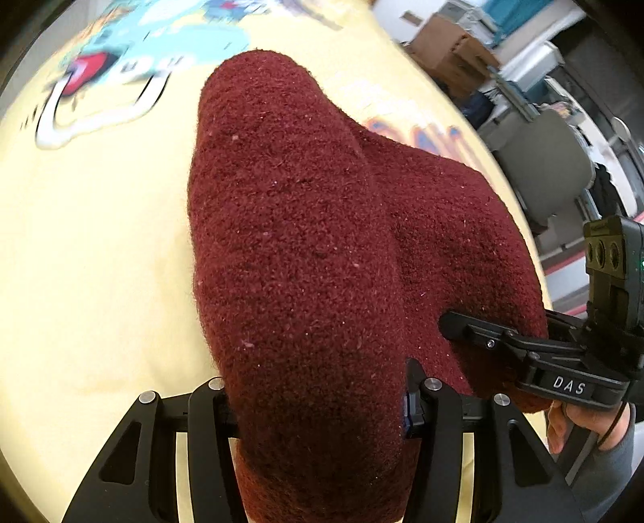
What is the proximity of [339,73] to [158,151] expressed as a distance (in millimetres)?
374

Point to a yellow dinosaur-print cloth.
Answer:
(89, 241)

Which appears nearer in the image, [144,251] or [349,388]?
[349,388]

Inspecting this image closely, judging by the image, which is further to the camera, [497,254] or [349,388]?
[497,254]

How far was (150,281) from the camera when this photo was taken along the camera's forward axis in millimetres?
163

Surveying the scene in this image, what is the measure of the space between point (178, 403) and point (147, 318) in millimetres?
121

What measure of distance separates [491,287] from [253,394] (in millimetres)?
163

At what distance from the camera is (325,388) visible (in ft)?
0.20

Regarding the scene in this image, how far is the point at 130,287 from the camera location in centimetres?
15.4

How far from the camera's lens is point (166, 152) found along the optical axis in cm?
19.6

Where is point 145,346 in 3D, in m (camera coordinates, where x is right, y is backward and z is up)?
(-0.138, -0.147, -0.057)

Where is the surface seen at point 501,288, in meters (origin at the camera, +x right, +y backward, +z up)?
(0.124, -0.141, -0.012)

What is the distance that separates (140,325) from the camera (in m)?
0.15

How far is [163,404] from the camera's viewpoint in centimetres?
6.6

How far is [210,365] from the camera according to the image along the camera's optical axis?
16.4 centimetres

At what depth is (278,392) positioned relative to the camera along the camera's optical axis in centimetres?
6.1

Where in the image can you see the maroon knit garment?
(306, 250)

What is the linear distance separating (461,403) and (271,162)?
0.342 ft

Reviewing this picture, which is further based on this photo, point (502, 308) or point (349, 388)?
point (502, 308)
